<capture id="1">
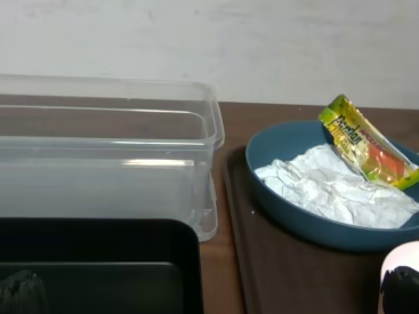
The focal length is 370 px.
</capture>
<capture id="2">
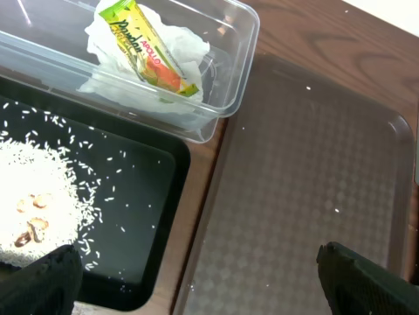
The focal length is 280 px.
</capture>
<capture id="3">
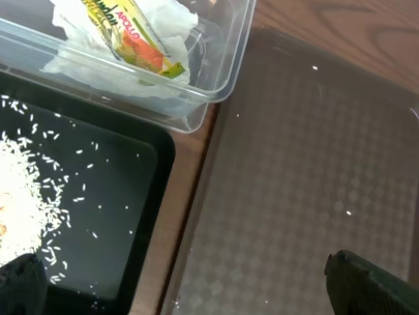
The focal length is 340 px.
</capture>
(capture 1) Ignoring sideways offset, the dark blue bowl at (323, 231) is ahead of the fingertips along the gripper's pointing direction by 0.193 m.
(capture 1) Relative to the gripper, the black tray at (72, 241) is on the left.
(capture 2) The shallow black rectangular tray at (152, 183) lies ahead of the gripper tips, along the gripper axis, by 0.224 m.
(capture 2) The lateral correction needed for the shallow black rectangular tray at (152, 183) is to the left.
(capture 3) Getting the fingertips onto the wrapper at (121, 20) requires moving 0.061 m to the left, 0.041 m up and 0.284 m forward.
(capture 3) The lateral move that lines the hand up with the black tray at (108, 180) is 0.075 m to the left.
